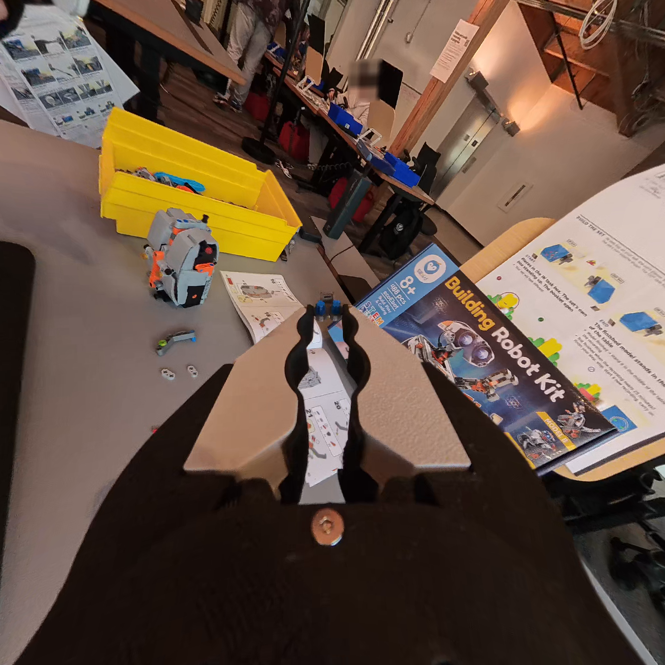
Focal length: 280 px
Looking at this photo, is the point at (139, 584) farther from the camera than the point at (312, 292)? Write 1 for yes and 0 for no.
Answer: 0
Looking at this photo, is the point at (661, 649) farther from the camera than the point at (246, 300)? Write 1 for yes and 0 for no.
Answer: 1
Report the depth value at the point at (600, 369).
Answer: 36.6 centimetres.
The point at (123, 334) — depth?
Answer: 32.6 centimetres.
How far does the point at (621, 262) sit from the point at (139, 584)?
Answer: 54.3 centimetres.
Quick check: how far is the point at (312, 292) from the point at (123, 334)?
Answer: 33.8 centimetres.
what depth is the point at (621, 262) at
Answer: 37.0 centimetres.
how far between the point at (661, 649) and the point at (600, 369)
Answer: 233.5 centimetres.
